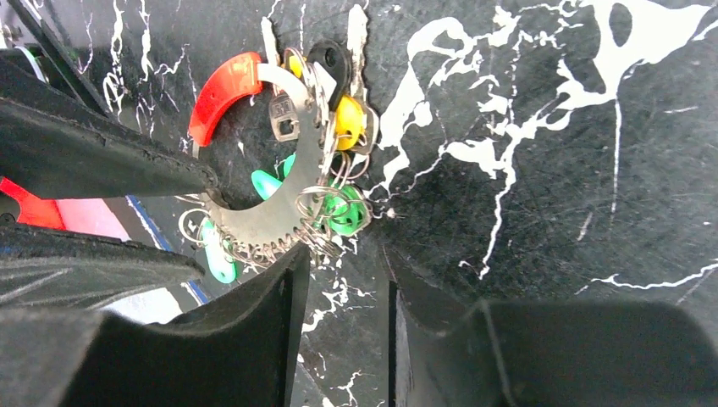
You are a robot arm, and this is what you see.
Is the arm lined up on the yellow key @ (350, 114), give or take 1.8 cm? Reply YES or NO.
NO.

what's the forward distance to the yellow key @ (350, 114) from the fingertips along the gripper's axis
Use cm. No need to be exact.
Approximately 4 cm.

